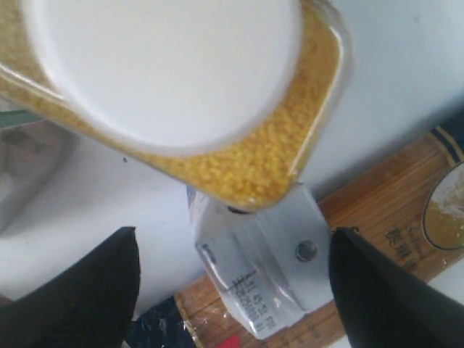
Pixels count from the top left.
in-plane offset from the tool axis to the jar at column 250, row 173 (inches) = right 0.1, then up 1.5
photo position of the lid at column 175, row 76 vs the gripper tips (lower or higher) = higher
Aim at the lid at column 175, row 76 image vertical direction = up
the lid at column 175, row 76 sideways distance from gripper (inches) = left 0.4
